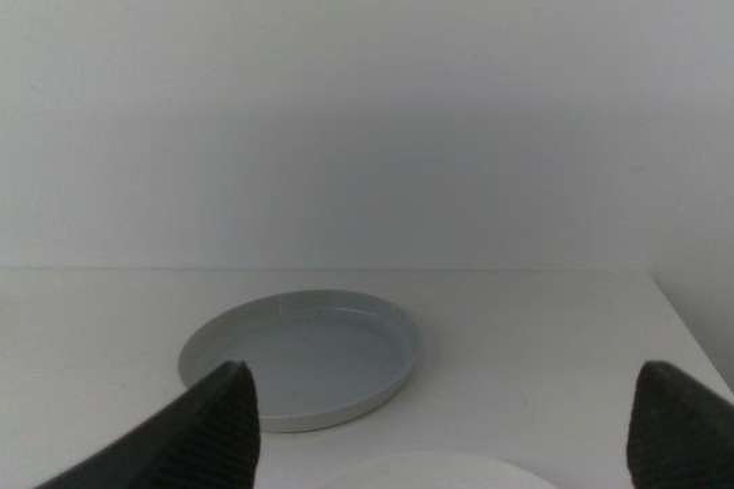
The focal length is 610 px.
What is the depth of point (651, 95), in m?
0.588
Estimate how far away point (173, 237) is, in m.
0.662
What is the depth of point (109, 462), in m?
0.080
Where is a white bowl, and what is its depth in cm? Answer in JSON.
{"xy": [439, 470], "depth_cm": 37.0}
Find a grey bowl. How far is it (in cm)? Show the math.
Location: (301, 359)
Opposite edges: (181, 381), (419, 341)
Span in pixels = sqrt((419 - 181)**2 + (381 - 341)**2) = 241 px
True span ~ 18.7 cm
Distance = focal length * true span / span in pixels = 610 * 18.7 / 241 = 47.3 cm
